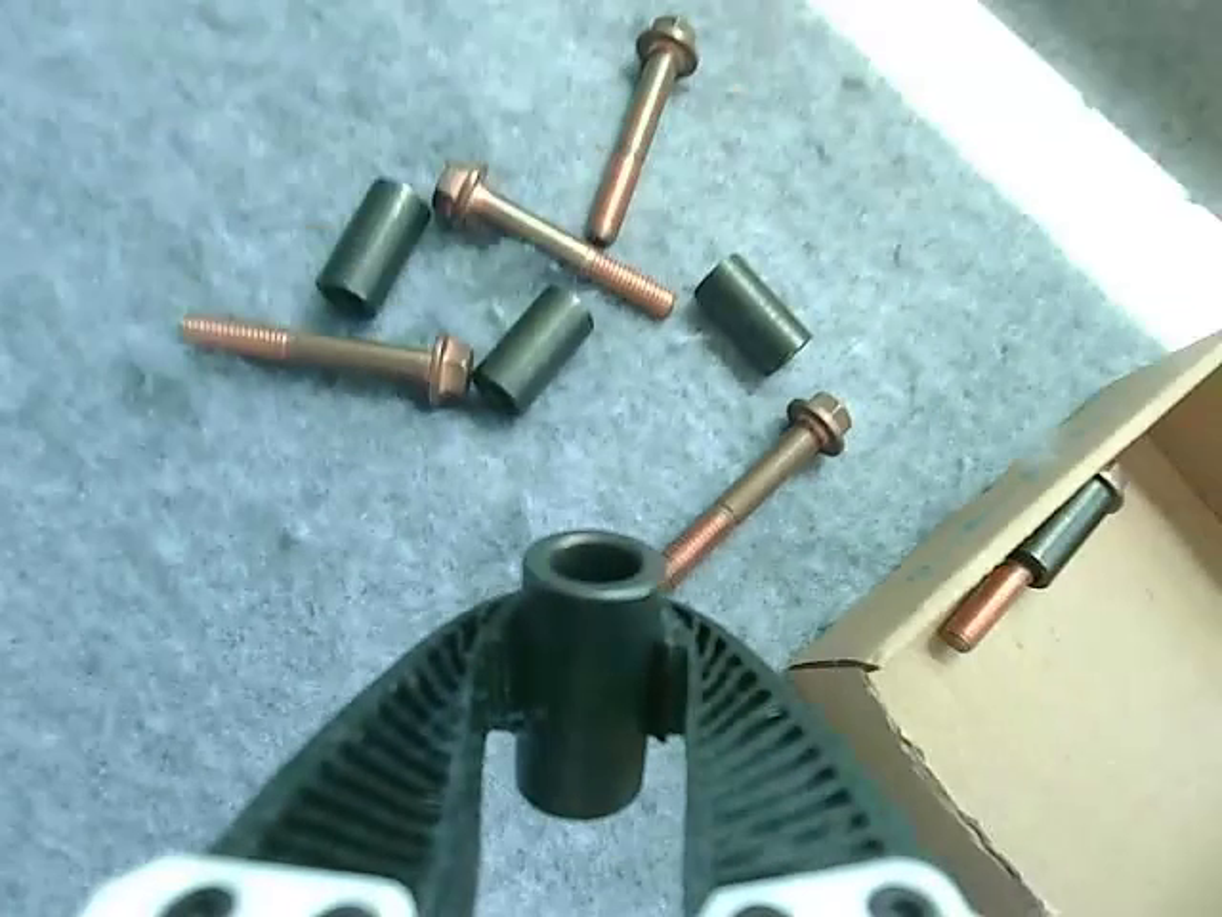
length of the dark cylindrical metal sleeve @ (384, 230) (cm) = 3.8
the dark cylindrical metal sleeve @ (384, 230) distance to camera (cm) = 23.3
